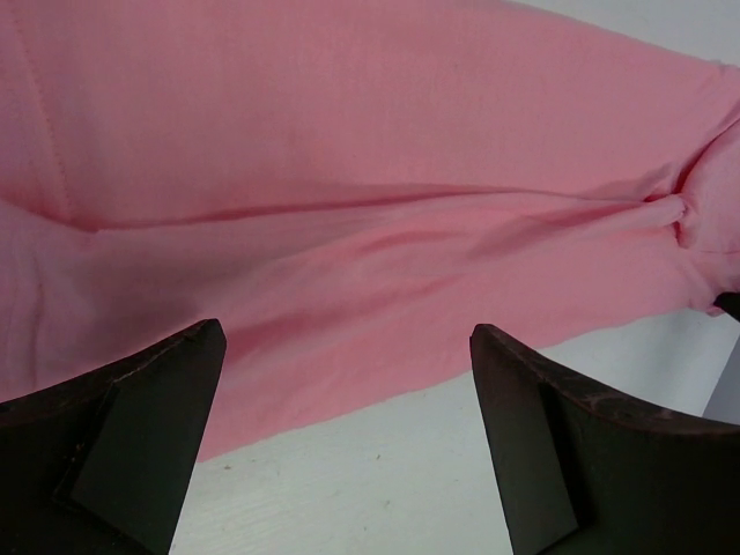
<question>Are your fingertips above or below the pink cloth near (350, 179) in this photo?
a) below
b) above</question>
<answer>a</answer>
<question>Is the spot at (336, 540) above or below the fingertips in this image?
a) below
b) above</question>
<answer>a</answer>
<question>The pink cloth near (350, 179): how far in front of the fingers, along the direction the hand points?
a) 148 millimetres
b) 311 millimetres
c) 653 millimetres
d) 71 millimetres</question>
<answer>d</answer>
